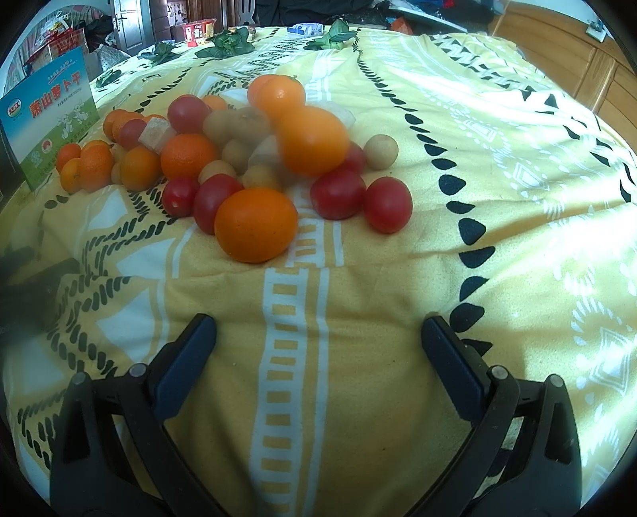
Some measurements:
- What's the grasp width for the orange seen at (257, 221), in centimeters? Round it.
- 4cm
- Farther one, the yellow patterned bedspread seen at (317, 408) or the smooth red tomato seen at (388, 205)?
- the smooth red tomato
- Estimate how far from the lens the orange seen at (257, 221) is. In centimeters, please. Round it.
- 10cm
